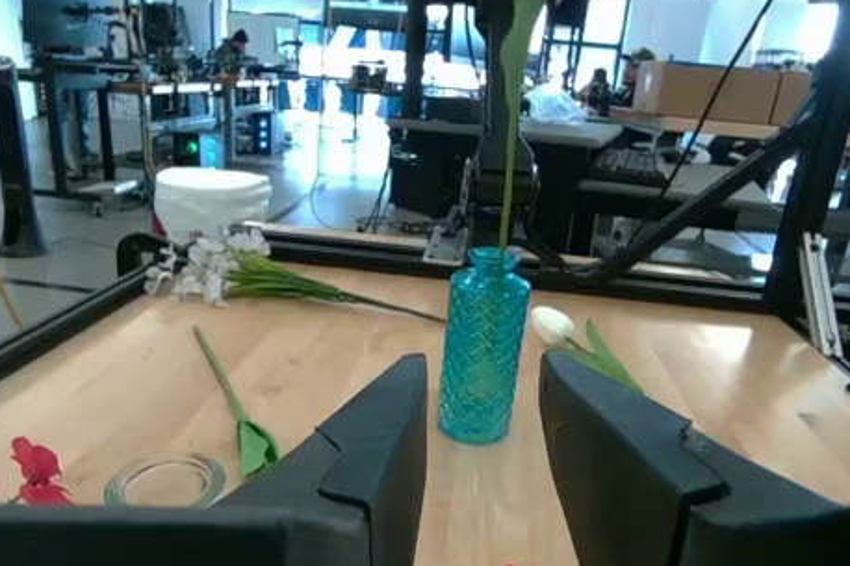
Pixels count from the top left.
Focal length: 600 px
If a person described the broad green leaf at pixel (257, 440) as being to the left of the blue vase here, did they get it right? yes
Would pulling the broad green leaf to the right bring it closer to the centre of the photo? yes
